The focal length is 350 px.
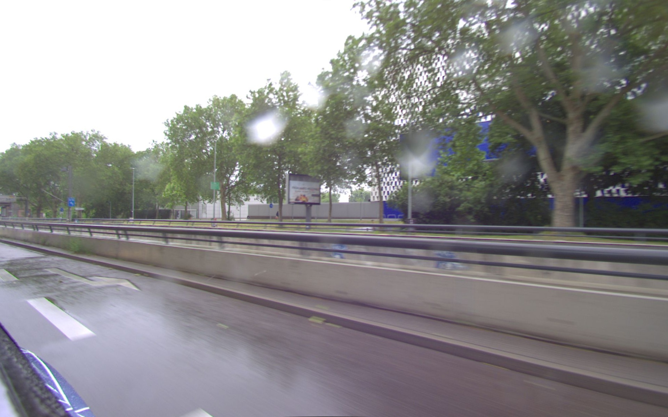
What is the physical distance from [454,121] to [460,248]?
13376 mm

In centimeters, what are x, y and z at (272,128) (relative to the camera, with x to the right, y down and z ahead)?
(-650, -886, 4025)

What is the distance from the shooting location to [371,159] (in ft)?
99.4

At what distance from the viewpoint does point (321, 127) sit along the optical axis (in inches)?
1020

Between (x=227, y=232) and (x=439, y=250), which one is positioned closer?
(x=439, y=250)

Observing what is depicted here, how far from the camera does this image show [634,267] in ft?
29.6

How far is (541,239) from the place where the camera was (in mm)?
10317

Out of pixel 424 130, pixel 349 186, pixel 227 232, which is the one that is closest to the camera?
pixel 227 232

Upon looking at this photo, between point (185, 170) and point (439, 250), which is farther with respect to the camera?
point (185, 170)

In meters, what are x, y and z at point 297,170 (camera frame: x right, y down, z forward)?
(-3.00, -3.45, 33.29)

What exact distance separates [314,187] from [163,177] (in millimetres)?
55092

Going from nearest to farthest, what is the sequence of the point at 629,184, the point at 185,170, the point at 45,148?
the point at 629,184, the point at 185,170, the point at 45,148

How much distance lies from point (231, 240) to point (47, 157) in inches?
2925

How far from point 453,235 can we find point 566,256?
322 cm

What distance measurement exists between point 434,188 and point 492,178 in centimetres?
556

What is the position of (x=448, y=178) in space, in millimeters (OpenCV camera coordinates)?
(12331, -2905, 35732)

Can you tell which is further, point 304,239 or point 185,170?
point 185,170

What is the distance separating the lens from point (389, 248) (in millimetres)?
13443

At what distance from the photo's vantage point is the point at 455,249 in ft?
38.9

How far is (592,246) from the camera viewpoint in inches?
375

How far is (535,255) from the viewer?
1041cm

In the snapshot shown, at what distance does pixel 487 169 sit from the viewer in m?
37.0

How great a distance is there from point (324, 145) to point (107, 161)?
222ft
